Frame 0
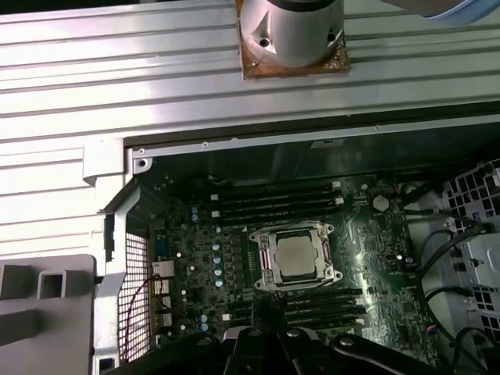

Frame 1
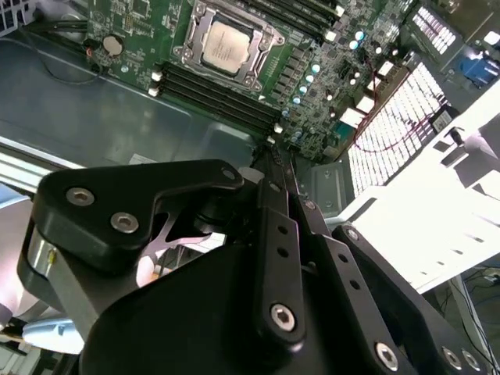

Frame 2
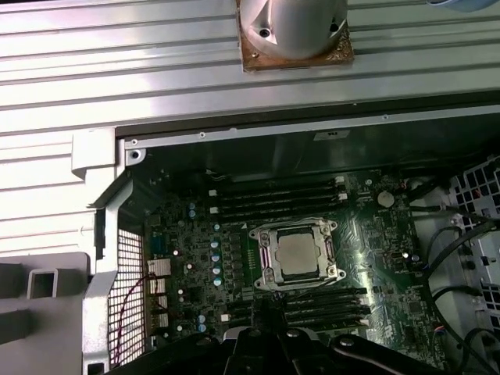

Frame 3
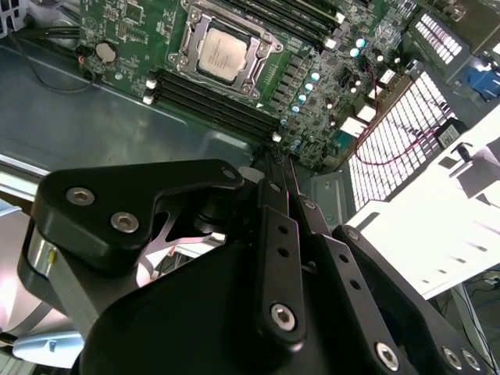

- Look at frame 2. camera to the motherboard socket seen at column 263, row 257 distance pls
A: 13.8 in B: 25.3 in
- A
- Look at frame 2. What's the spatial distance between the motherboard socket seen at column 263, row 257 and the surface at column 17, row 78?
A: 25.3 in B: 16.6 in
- B
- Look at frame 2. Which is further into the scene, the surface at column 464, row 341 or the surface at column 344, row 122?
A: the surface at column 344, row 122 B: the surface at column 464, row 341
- B
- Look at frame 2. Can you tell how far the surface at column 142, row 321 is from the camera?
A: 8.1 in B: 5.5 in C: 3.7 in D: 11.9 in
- D
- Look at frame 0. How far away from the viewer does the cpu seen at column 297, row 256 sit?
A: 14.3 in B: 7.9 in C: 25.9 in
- A
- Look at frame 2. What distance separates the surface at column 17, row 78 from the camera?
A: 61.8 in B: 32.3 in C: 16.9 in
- C
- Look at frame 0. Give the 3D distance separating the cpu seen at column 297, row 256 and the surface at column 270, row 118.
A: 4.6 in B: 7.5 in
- B
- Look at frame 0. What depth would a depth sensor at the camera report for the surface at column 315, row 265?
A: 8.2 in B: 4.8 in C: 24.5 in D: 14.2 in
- D
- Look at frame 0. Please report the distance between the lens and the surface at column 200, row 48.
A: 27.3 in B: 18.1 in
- B
